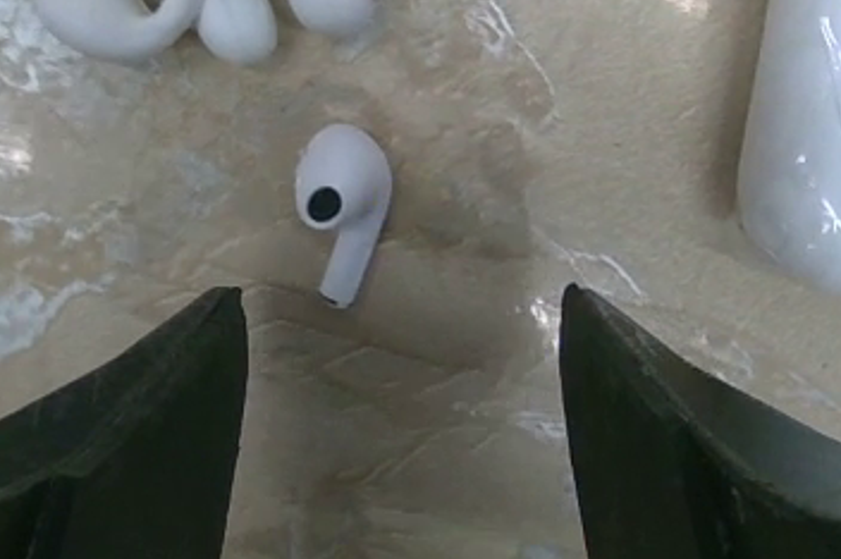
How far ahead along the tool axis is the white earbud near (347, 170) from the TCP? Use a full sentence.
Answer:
Ignoring sideways offset, the white earbud near (347, 170) is ahead of the fingertips along the gripper's axis by 1.6 centimetres.
